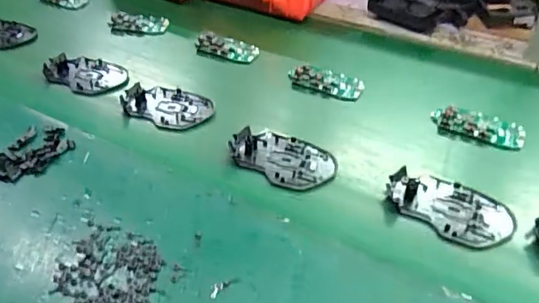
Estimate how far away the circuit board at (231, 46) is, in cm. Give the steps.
Edge pixels: (195, 40), (258, 57)
True size ~ 9.5 cm
Apparent size = sqrt((258 - 195)**2 + (57 - 40)**2) = 65 px
Focal length ~ 500 px
Distance from the camera = focal length * true size / apparent size = 500 * 9.5 / 65 = 73.1 cm
